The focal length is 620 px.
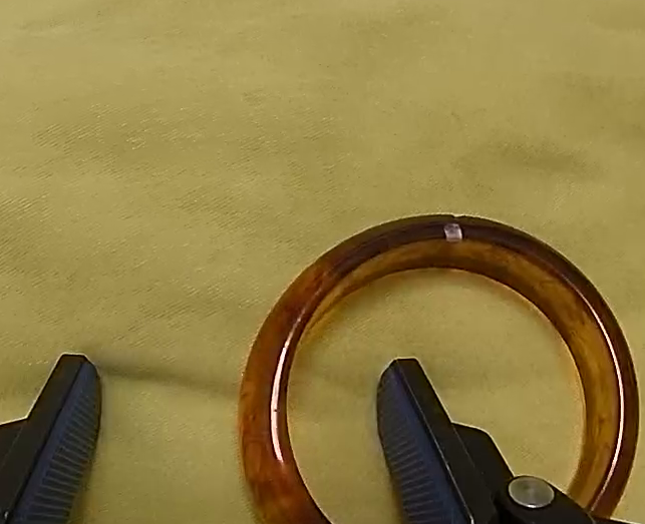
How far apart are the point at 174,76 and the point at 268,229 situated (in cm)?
4.1

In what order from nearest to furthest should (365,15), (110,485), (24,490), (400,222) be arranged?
(24,490), (110,485), (400,222), (365,15)

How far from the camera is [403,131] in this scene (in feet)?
0.416

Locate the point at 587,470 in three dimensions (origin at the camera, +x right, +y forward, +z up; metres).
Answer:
(0.052, 0.107, -0.040)

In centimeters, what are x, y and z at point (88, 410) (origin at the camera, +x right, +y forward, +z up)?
(-3.8, 9.6, -2.5)

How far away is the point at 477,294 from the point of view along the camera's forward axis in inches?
4.64

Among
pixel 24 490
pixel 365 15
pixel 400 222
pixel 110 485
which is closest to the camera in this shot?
pixel 24 490

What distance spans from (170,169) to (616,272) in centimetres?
9.6

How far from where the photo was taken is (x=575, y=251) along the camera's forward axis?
0.401 feet

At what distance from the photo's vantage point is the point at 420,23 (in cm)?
13.9

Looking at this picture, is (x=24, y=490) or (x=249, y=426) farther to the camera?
(x=249, y=426)

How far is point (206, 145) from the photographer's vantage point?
120mm

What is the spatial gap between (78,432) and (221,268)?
0.039 meters

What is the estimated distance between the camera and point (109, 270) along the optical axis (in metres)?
0.109

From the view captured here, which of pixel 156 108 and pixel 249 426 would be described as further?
pixel 156 108

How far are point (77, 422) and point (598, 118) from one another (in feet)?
0.425

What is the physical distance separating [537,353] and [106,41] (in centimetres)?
11.4

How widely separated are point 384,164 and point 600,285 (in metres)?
0.052

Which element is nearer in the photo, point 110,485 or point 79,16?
point 110,485

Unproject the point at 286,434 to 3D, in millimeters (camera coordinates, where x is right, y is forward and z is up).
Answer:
(-6, 101, -29)

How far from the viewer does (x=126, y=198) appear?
114mm

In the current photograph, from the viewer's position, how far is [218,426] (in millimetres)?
102

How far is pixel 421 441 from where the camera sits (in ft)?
0.294
